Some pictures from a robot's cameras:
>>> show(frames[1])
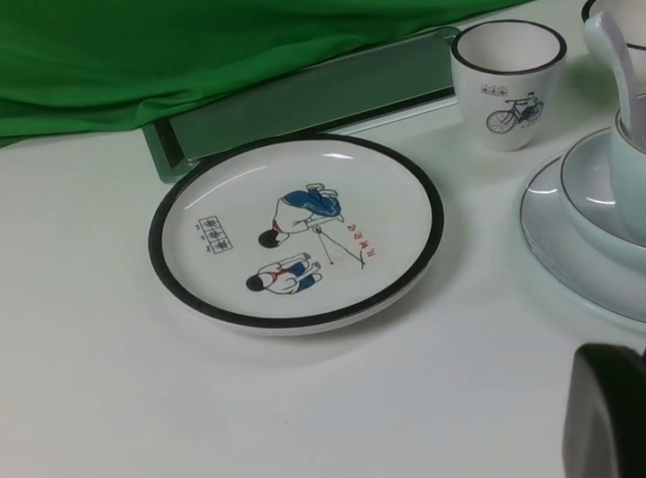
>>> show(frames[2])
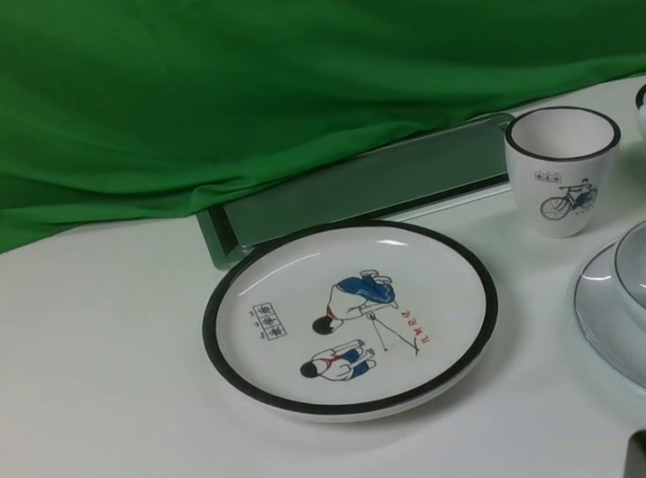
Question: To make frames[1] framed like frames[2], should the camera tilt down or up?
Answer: Up

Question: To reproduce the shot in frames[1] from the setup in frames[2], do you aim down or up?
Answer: Down

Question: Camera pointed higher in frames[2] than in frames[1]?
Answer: Yes

